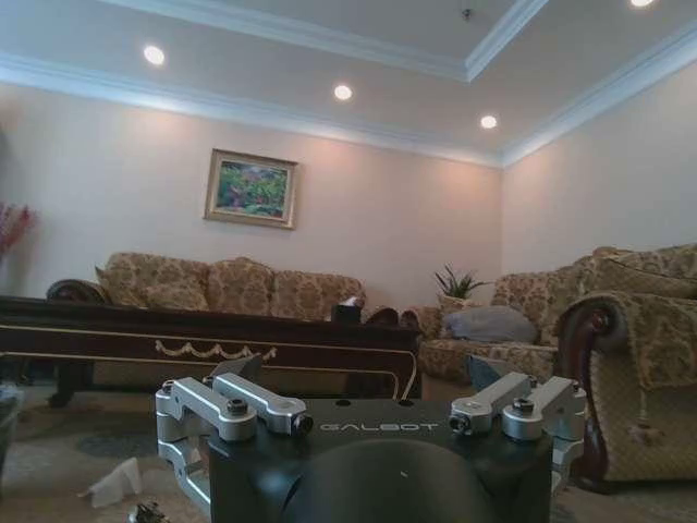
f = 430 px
Find the true width of the white tissue seen at 114,482. I need it in metres.
About 0.08 metres.
Guess how far the black tissue box seen at 349,311 is from the lens. I need it in metres.
About 2.04 metres.
hey which is further back, the table seen at 219,339 or the white tissue seen at 114,482
The table.
